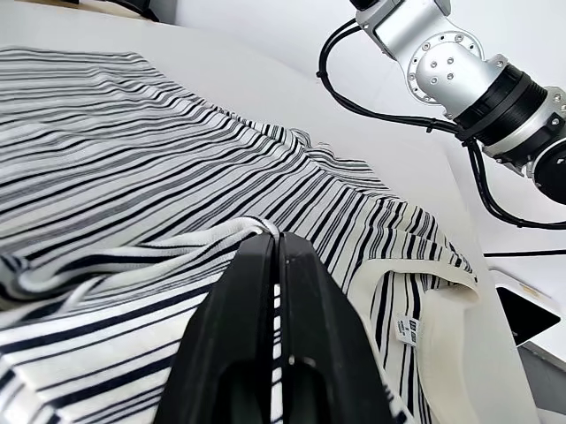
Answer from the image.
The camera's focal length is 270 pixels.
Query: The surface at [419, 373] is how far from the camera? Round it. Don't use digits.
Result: six inches
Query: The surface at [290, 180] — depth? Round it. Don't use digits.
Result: eleven inches
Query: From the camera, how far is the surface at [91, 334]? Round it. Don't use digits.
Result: four inches
